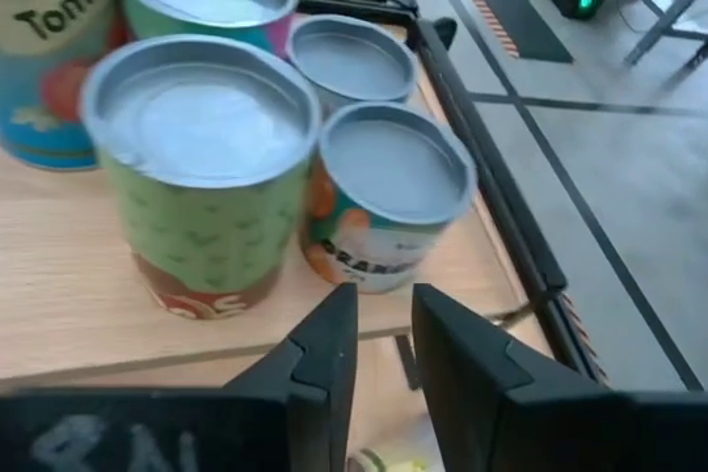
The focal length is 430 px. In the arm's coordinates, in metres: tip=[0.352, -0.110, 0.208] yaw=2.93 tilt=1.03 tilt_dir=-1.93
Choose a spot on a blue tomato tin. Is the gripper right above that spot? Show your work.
Blue tomato tin: at (25, 72)
Spot straight below the gripper: (328, 394)
Gap right in the image ≈ -0.125 m
Gap up in the image ≈ 0.087 m
Image right, in the arm's axes = (cos(yaw), sin(yaw)) = (cos(2.93), sin(2.93)) = (-0.978, 0.210)
Image up, in the arm's axes = (-sin(yaw), cos(yaw)) = (-0.210, -0.978)
Move = gap right × image right + gap up × image up = -0.125 × (-0.978, 0.210) + 0.087 × (-0.210, -0.978) = (0.104, -0.111) m
Goal = tip + move = (0.352, -0.110) + (0.104, -0.111) = (0.456, -0.221) m
Distance to move = √(0.104² + (-0.111)²) = 0.152 m
Lined up (within 0.02 m)? 0.152 ≥ 0.02, so no
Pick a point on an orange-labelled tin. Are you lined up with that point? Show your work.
Orange-labelled tin: at (390, 197)
Spot straight below the gripper: (328, 394)
Gap right in the image ≈ 0.010 m
Gap up in the image ≈ 0.054 m
Image right, in the arm's axes = (cos(yaw), sin(yaw)) = (cos(2.93), sin(2.93)) = (-0.978, 0.210)
Image up, in the arm's axes = (-sin(yaw), cos(yaw)) = (-0.210, -0.978)
Move = gap right × image right + gap up × image up = 0.010 × (-0.978, 0.210) + 0.054 × (-0.210, -0.978) = (-0.021, -0.051) m
Goal = tip + move = (0.352, -0.110) + (-0.021, -0.051) = (0.331, -0.161) m
Distance to move = √((-0.021)² + (-0.051)²) = 0.055 m
Lined up (within 0.02 m)? 0.055 ≥ 0.02, so no
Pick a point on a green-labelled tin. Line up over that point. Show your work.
Green-labelled tin: at (201, 197)
Spot straight below the gripper: (328, 394)
Gap right in the image ≈ -0.051 m
Gap up in the image ≈ 0.021 m
Image right, in the arm's axes = (cos(yaw), sin(yaw)) = (cos(2.93), sin(2.93)) = (-0.978, 0.210)
Image up, in the arm's axes = (-sin(yaw), cos(yaw)) = (-0.210, -0.978)
Move = gap right × image right + gap up × image up = -0.051 × (-0.978, 0.210) + 0.021 × (-0.210, -0.978) = (0.045, -0.031) m
Goal = tip + move = (0.352, -0.110) + (0.045, -0.031) = (0.397, -0.141) m
Distance to move = √(0.045² + (-0.031)²) = 0.055 m
Lined up to begin with (within 0.02 m)? 0.055 ≥ 0.02, so no
